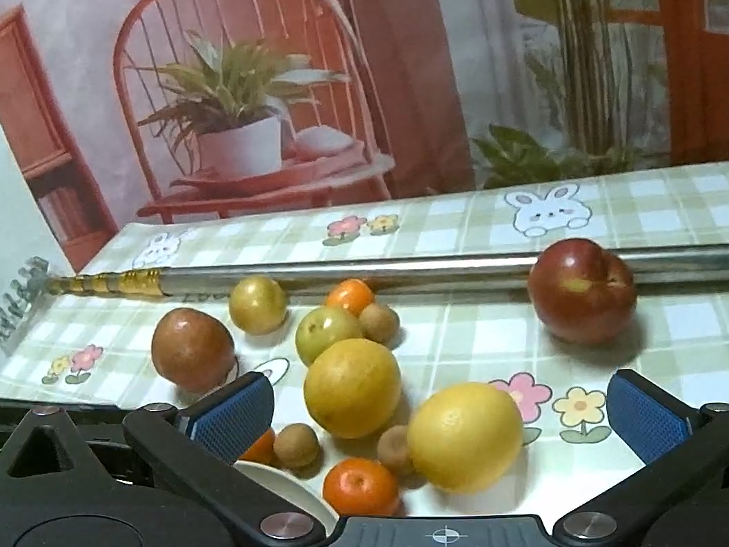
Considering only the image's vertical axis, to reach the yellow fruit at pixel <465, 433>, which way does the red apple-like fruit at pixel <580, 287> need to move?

down

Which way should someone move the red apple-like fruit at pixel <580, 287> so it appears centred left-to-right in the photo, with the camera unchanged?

left

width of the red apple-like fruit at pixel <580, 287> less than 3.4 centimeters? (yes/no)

no

